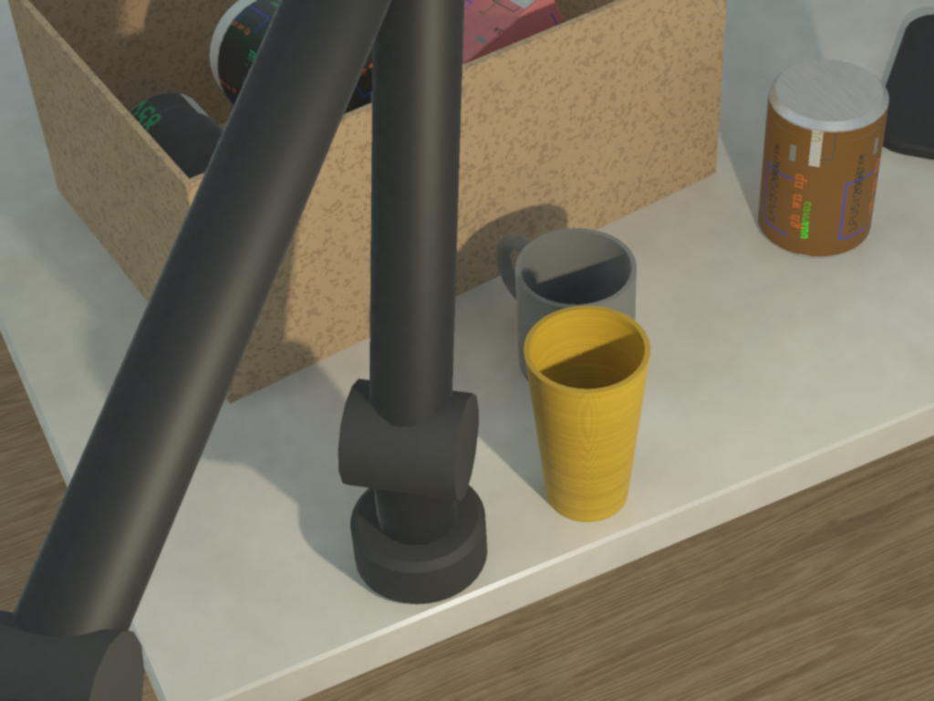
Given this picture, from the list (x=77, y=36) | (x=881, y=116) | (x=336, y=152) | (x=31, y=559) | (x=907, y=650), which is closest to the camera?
(x=336, y=152)

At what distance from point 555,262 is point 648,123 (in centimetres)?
13.2

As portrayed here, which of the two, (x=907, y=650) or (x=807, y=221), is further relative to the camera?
(x=907, y=650)

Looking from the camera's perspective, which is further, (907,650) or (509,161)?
(907,650)

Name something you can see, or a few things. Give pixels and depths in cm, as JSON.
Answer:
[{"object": "can", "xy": [821, 157], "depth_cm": 109.2}]

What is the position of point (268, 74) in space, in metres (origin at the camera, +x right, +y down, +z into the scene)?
(-0.082, -0.114, 0.731)

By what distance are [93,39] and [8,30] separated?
0.24 meters

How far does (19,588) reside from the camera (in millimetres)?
1835

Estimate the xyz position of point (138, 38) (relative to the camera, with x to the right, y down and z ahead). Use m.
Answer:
(-0.224, -0.212, 1.204)

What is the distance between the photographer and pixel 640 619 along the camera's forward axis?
1.77 metres

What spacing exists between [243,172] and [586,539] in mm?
363

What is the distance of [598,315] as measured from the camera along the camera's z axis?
0.96 metres

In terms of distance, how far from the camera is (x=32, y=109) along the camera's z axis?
1.31 metres

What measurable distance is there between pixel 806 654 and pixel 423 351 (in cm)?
96.5

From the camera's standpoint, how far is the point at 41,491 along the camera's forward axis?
1.93 meters

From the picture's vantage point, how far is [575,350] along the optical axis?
978 millimetres

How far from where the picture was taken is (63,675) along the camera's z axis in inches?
25.69

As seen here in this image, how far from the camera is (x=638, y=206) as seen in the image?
3.921 feet
